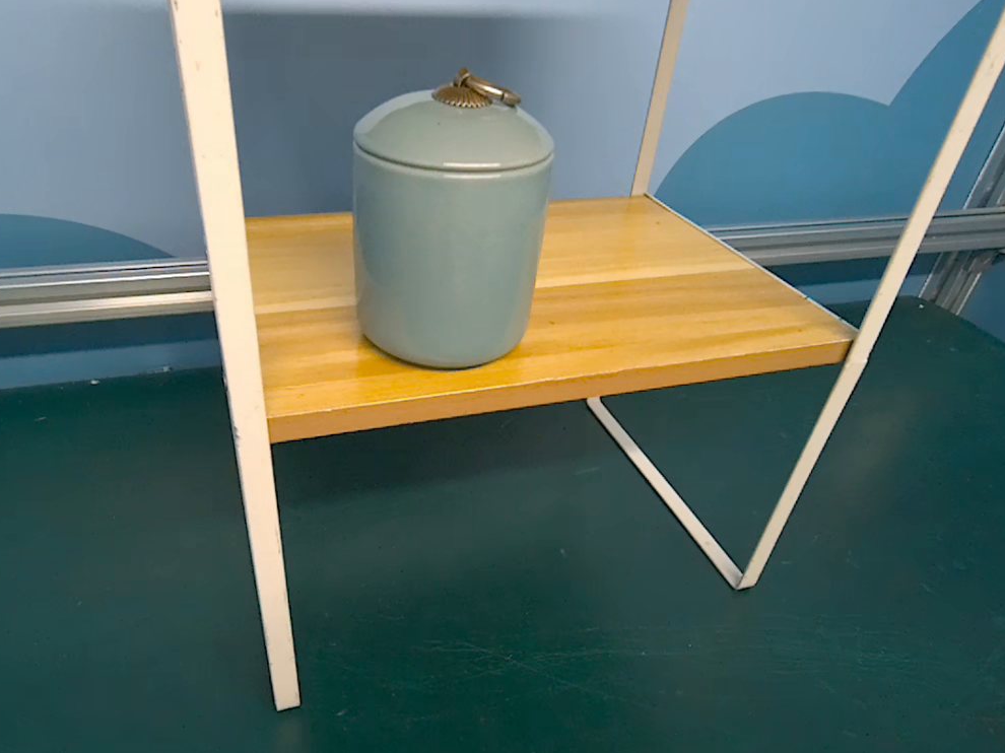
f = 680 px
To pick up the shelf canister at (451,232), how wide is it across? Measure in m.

0.069 m

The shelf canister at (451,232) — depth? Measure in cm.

23.2 cm

